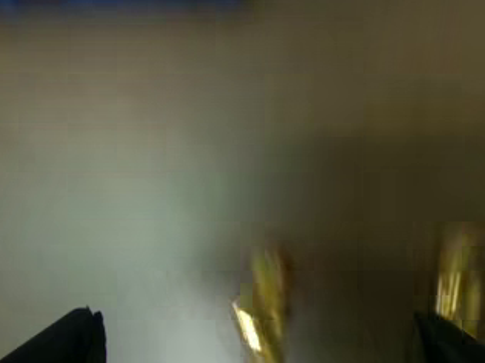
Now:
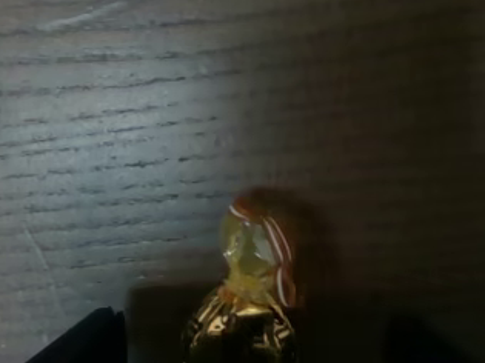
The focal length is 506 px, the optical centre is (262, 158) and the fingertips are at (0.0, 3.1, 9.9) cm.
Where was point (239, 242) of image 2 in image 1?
[261, 263]
